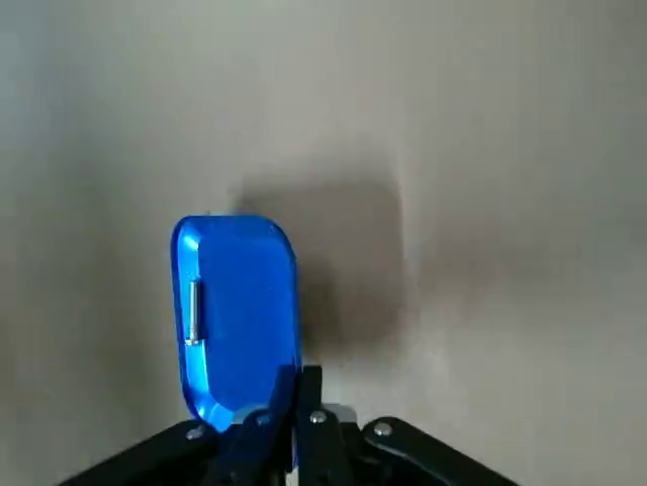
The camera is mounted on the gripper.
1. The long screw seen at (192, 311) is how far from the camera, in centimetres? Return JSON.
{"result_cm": 16.6}
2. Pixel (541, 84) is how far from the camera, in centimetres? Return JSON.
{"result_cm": 15.7}
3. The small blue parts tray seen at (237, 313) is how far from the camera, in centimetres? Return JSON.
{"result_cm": 16.5}
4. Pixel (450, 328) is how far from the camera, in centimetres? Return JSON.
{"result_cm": 18.7}
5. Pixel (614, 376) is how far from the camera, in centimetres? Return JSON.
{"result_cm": 16.3}
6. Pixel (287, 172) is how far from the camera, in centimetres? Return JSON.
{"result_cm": 20.8}
